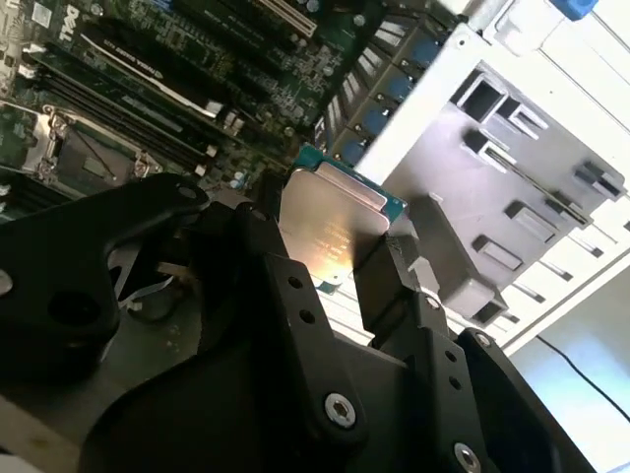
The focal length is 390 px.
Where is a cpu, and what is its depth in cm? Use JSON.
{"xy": [330, 230], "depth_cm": 14.4}
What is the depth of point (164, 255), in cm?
10.0
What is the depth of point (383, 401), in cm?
7.7
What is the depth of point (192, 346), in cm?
33.3
